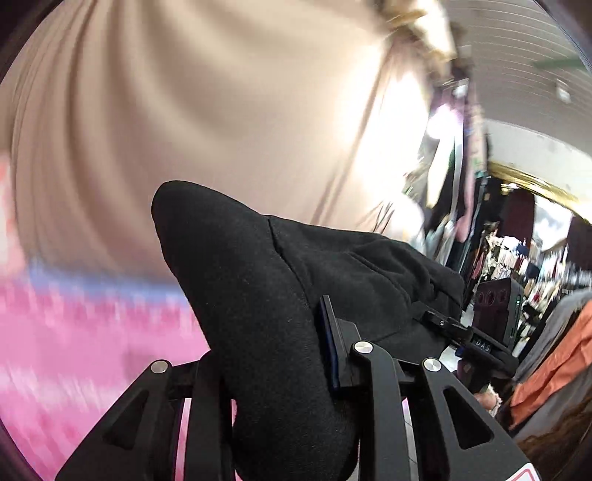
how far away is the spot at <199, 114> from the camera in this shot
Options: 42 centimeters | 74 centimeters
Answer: 42 centimeters
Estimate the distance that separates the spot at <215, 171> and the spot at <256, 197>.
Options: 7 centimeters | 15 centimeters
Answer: 15 centimeters
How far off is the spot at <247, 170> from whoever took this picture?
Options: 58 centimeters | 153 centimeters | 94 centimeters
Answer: 58 centimeters
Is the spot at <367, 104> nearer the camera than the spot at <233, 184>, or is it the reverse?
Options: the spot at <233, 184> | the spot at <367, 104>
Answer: the spot at <233, 184>
